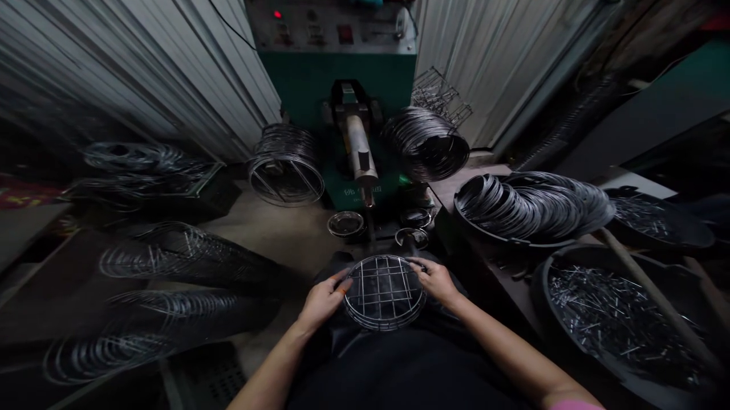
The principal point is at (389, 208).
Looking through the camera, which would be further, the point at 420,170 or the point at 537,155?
the point at 537,155

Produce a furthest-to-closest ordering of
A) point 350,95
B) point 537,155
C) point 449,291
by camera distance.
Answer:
1. point 537,155
2. point 350,95
3. point 449,291

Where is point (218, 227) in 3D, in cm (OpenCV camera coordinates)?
(-106.7, 16.1, 112.6)

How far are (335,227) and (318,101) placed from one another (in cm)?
72.9

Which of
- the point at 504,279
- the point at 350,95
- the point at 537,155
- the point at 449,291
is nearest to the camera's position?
the point at 449,291

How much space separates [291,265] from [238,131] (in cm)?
104.5

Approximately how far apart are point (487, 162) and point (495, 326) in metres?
1.747

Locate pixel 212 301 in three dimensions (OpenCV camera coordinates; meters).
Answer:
(-0.523, 0.363, 0.532)

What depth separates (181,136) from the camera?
1.019 meters

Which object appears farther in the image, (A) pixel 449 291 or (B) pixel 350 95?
(B) pixel 350 95

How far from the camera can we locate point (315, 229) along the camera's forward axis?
45.15 inches

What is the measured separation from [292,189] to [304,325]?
0.450m

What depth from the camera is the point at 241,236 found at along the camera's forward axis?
3.606 feet

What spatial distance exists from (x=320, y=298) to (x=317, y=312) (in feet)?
0.080

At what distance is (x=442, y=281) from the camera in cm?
33.7

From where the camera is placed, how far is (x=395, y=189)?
91.4cm

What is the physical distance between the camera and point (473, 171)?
2.800ft

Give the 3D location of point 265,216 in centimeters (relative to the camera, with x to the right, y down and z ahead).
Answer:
(-81.7, 7.3, 118.6)

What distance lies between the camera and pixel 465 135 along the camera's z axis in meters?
1.450

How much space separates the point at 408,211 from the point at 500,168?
558 millimetres

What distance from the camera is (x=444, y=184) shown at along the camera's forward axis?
2.608 ft

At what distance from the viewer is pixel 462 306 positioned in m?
0.307

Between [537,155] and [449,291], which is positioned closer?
[449,291]
